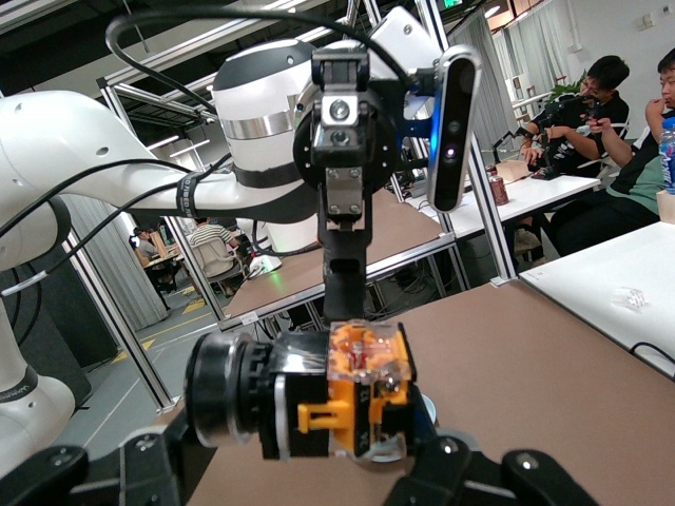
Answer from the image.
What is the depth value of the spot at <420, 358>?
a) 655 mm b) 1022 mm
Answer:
b) 1022 mm
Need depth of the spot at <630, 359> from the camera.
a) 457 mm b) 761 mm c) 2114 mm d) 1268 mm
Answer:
b) 761 mm
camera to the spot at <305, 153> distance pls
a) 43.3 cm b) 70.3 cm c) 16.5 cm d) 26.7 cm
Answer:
d) 26.7 cm
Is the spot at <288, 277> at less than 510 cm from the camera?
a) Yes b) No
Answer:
a) Yes
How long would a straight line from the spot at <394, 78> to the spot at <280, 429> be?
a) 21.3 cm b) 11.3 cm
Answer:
a) 21.3 cm
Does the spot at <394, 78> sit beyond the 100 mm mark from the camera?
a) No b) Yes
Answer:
b) Yes
